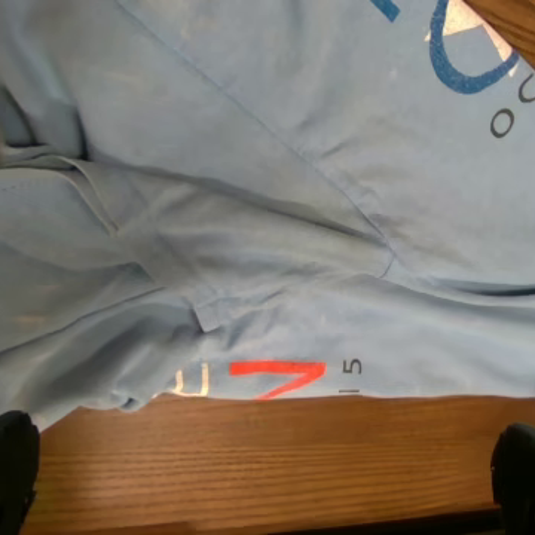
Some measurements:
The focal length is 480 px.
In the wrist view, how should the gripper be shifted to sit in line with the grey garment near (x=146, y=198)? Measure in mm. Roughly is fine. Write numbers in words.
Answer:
left: forty-seven millimetres, up: fourteen millimetres
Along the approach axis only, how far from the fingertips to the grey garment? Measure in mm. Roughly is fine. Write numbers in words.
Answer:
one hundred ten millimetres
